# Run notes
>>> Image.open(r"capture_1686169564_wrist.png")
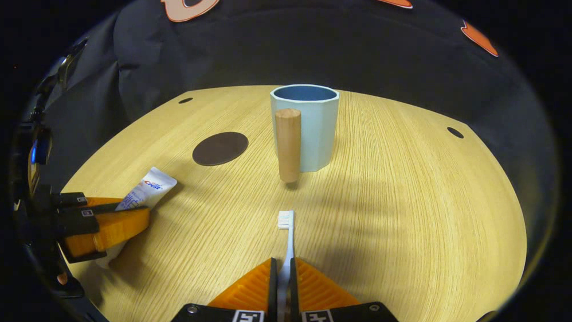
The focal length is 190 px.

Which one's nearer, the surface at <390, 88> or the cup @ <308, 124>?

cup @ <308, 124>

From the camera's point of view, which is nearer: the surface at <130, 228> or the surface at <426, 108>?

surface at <130, 228>

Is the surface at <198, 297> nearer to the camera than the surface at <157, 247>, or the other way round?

surface at <198, 297>

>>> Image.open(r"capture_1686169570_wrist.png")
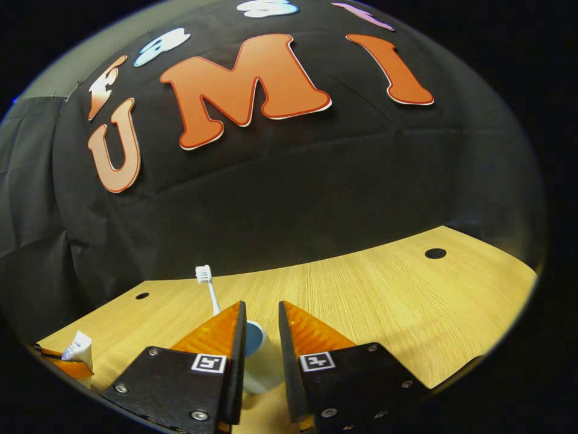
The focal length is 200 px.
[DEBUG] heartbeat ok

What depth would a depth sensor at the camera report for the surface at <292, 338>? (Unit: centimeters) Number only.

9.1

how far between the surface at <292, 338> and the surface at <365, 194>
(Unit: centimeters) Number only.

42.7

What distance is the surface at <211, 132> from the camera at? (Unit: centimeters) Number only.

39.3

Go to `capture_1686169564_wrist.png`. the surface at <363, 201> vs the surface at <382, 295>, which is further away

surface at <363, 201>

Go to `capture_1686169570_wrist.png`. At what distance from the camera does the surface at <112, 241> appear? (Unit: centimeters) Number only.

53.8

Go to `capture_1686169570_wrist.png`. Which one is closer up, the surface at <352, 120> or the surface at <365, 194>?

surface at <352, 120>

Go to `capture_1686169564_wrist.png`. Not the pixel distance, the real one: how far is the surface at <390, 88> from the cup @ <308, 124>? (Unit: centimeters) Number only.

48.0

